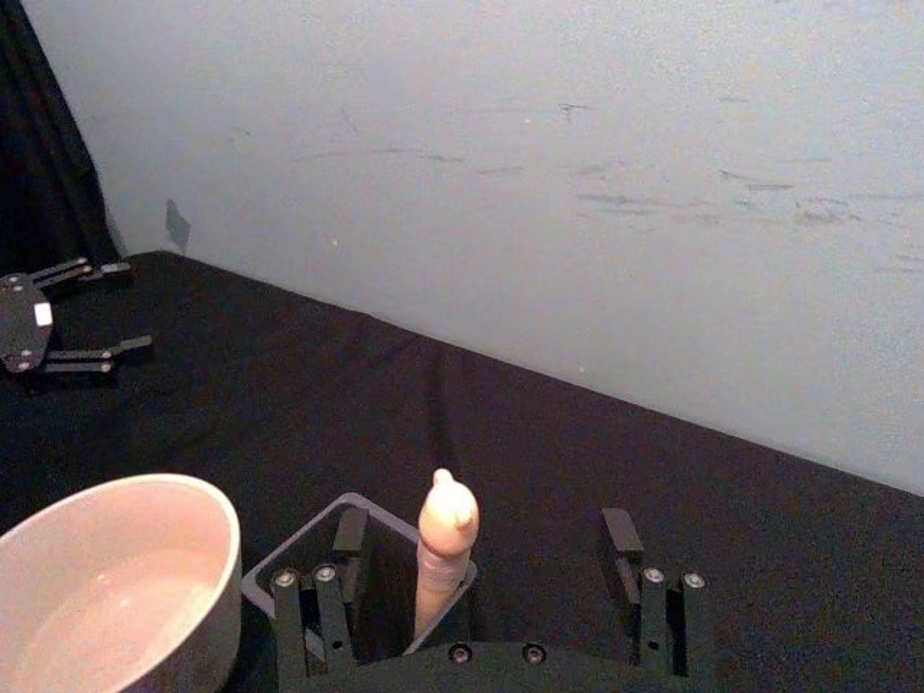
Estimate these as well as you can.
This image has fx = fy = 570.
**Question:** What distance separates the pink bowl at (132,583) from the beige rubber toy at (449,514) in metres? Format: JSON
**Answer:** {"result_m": 0.251}

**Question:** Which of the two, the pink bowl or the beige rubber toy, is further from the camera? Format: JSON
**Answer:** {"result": "pink bowl"}

